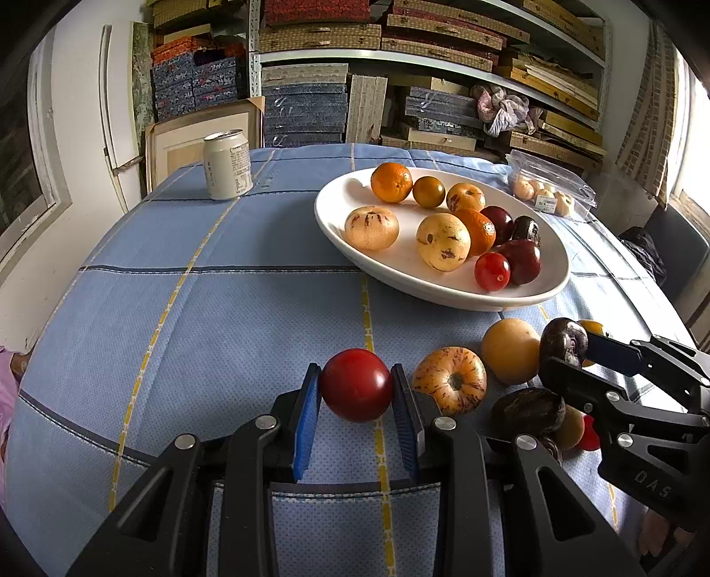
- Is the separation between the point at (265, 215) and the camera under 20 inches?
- Yes.
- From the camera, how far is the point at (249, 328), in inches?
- Around 7.0 inches.
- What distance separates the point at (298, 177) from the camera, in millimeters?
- I'd say 373 millimeters.
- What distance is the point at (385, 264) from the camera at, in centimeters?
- Depth: 21.5 centimeters.
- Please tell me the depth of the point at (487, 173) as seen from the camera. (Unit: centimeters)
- 46.9 centimeters or so.
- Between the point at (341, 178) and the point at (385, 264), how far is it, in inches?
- The distance is about 5.3 inches.
